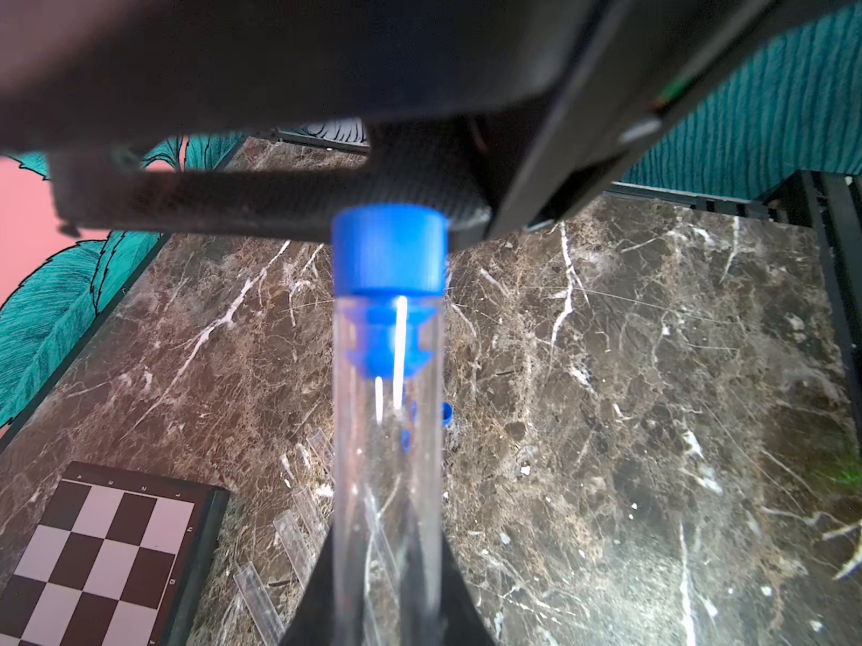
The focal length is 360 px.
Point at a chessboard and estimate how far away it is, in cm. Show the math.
Pixel: (104, 584)
Endpoints: (24, 553), (201, 584)
Size in pixels = √((201 − 24)² + (584 − 553)²) = 180 px
Physical size ≈ 14.5 cm
Depth = focal length × physical size / size in pixels = 360 × 14.5 / 180 = 29.0 cm
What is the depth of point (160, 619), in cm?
25.4
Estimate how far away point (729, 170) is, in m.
0.439
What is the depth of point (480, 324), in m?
0.370
